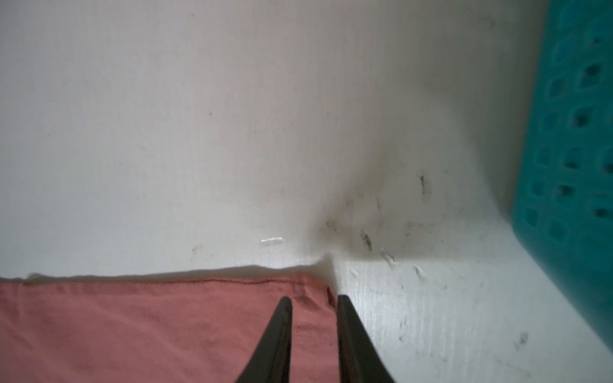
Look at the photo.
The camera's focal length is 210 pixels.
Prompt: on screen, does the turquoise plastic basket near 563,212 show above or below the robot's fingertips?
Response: above

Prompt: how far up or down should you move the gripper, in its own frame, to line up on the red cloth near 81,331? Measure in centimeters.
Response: down: 5.6

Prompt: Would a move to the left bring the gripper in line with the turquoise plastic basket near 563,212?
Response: no

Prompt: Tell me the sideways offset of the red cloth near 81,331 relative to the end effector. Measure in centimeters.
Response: left: 15.2

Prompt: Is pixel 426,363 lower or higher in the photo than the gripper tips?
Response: lower

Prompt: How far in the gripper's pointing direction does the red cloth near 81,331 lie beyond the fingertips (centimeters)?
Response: 2.6

